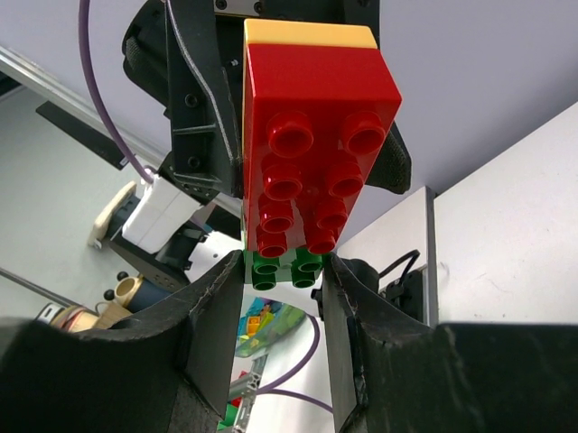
By the rule that equal-sized things look smaller with distance, which of two equal-sized objects at these positions would seem smallest, the red brick at (312, 135) or the small green brick at (284, 268)? the small green brick
If the robot must leave behind whichever item appears nearer the top of the photo, which of the red brick at (312, 135) or the small green brick at (284, 268) does it take? the small green brick
